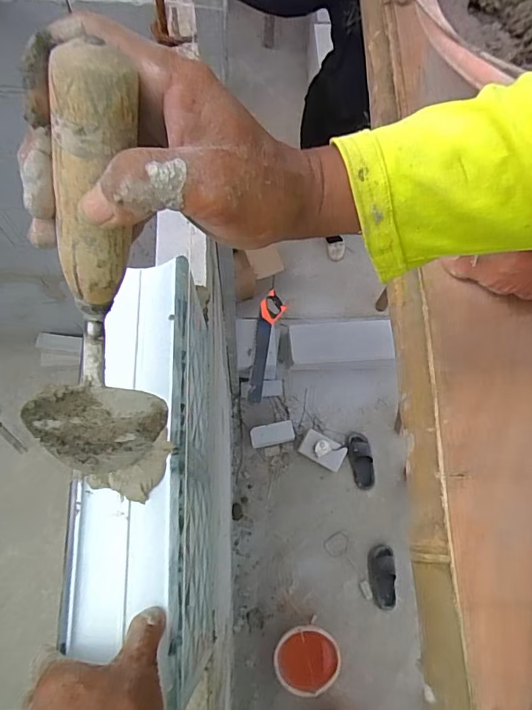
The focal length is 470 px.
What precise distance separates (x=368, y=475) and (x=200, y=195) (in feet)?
7.431

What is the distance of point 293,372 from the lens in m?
2.379

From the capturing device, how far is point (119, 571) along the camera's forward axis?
36.7cm

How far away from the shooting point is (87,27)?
0.590 ft

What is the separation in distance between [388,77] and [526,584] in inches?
22.44

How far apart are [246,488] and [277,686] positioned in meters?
0.810

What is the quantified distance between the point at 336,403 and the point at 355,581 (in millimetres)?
822

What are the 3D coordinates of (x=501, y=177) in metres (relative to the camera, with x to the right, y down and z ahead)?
(0.111, -0.084, 0.222)

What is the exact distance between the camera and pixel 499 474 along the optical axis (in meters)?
0.415

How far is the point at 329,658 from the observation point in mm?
1817

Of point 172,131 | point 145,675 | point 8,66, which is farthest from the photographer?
point 8,66

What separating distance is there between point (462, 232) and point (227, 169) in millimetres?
133

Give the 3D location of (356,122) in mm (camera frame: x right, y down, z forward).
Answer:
(350, -896, 1821)

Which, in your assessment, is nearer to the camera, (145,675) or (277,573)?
(145,675)

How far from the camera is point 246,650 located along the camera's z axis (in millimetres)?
2016

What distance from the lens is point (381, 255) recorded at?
0.258 metres

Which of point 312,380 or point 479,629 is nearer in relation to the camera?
point 479,629

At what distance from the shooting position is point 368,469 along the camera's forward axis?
2.304 meters

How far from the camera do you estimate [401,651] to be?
6.613 ft

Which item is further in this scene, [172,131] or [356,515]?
[356,515]

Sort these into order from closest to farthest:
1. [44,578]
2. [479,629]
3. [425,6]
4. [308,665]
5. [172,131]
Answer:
[172,131], [425,6], [479,629], [308,665], [44,578]

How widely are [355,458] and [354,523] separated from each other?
0.299 metres

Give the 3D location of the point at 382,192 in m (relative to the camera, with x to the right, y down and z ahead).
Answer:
(0.055, -0.077, 0.224)
